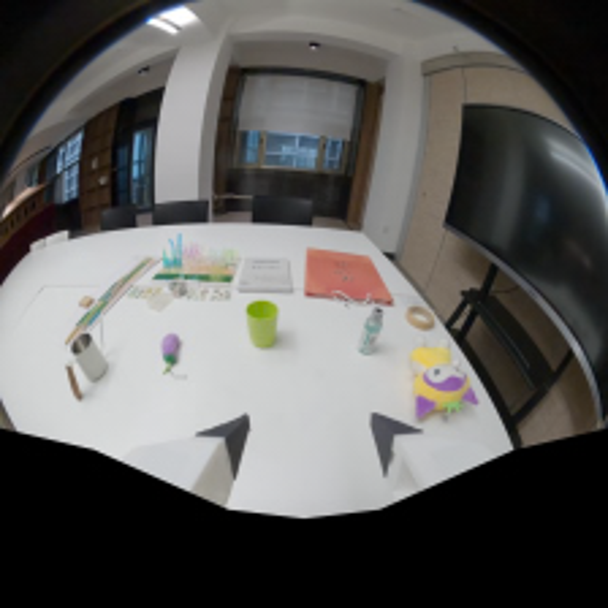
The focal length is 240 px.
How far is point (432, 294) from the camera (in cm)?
219.0
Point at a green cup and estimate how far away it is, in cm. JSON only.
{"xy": [261, 324], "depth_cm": 48.6}
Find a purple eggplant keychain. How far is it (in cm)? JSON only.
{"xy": [172, 351], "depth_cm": 45.3}
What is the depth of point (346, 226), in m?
4.37
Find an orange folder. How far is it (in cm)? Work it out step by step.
Location: (346, 275)
Edge pixels: (304, 271), (380, 280)
Apparent size = sqrt((380 - 304)^2 + (280 - 271)^2) = 77 px
True size ≈ 28.4 cm
Depth = focal length * true size / apparent size = 240 * 28.4 / 77 = 88.5 cm
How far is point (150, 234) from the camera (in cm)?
109.9
